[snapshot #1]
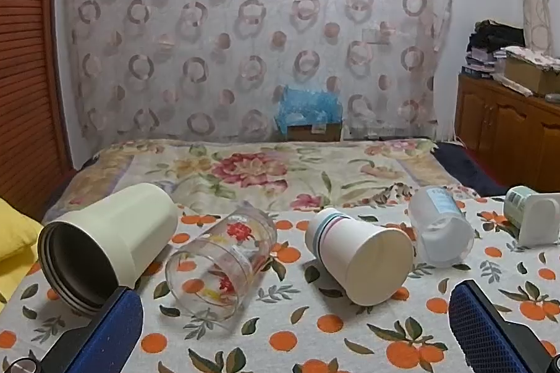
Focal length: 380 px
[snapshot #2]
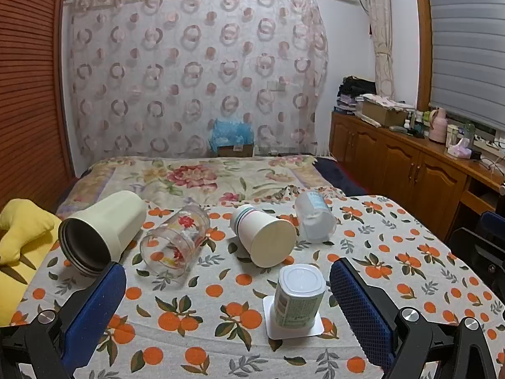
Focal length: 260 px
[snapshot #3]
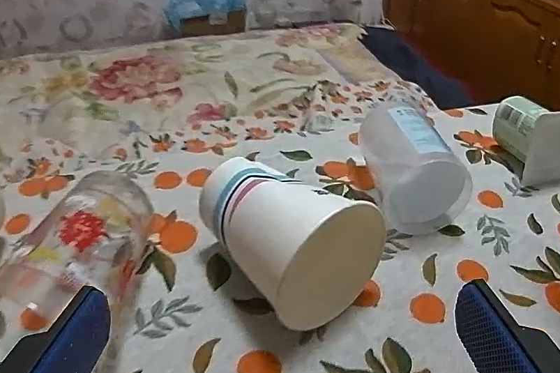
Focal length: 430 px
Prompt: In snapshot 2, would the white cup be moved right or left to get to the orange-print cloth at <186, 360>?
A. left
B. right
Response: A. left

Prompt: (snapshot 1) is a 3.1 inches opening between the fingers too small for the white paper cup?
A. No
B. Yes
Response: A. No

